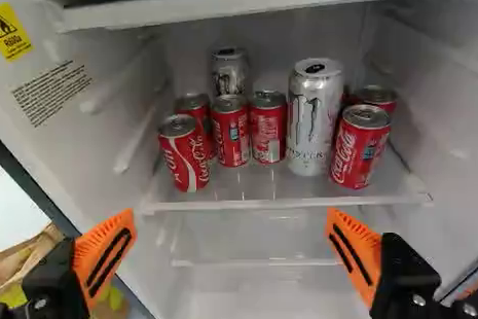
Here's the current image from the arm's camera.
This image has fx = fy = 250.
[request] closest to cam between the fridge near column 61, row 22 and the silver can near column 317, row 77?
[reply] fridge
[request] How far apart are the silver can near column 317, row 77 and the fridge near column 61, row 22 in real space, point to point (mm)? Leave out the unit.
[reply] 252
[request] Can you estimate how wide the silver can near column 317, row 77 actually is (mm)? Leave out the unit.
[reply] 58
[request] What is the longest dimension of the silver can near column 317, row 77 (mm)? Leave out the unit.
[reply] 155
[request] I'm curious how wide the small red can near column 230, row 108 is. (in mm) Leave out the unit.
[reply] 51
